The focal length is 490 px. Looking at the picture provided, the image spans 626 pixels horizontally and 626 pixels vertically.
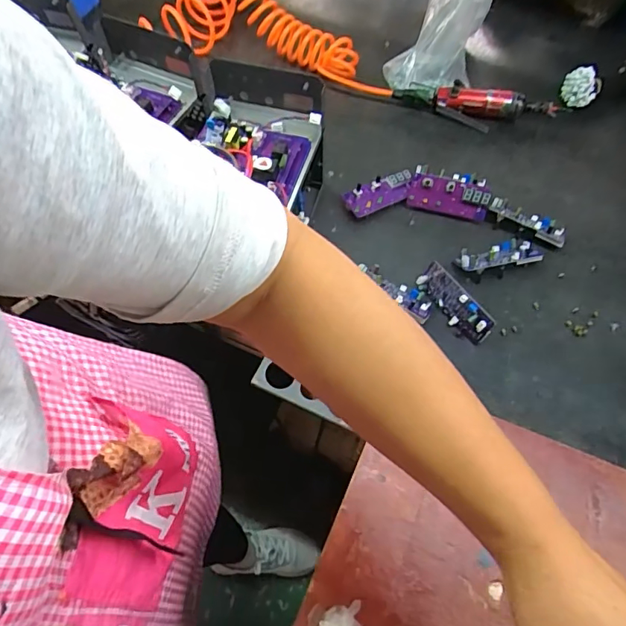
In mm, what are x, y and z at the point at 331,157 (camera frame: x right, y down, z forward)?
(29, -250, 788)

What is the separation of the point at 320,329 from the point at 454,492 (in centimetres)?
11.6

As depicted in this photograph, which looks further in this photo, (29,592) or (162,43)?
(162,43)

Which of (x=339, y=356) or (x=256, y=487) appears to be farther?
(x=256, y=487)

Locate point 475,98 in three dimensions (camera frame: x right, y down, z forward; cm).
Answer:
(27.0, -35.5, 81.2)

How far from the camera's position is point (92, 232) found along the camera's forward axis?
19.0cm

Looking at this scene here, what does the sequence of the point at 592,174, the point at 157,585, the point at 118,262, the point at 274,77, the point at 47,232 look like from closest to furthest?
the point at 47,232
the point at 118,262
the point at 157,585
the point at 274,77
the point at 592,174

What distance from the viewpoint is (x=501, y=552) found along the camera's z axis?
263mm

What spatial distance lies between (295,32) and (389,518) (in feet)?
2.64

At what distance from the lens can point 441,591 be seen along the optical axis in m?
0.45

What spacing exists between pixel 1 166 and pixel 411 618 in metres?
0.47

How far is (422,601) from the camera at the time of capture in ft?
1.46

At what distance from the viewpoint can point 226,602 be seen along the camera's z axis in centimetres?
111.8

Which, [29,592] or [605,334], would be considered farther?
[605,334]

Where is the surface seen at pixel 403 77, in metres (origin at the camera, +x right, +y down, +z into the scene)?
(0.161, -0.419, 0.870)

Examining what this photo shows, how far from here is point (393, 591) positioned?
44.9 cm

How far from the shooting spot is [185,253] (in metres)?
0.23

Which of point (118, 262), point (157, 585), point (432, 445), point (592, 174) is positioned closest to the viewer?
point (118, 262)

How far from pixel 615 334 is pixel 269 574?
913mm

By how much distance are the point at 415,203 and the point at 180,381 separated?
42.1 cm

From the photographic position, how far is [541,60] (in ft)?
3.11

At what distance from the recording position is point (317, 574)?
0.46m

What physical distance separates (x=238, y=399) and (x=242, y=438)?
4.02 inches
